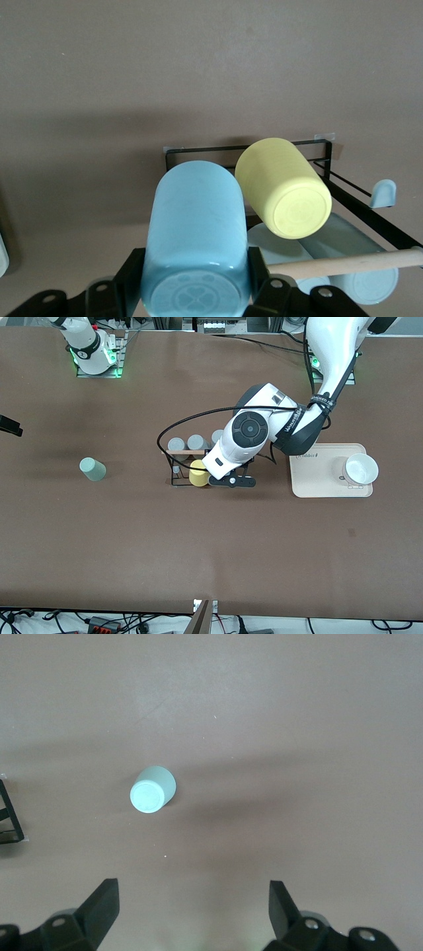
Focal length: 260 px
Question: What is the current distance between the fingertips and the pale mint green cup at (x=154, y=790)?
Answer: 268 mm

